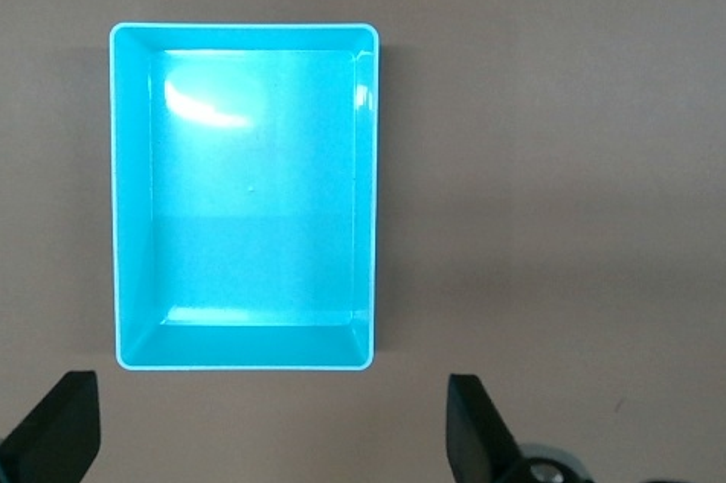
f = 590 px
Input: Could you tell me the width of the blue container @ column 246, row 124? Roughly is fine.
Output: 10in
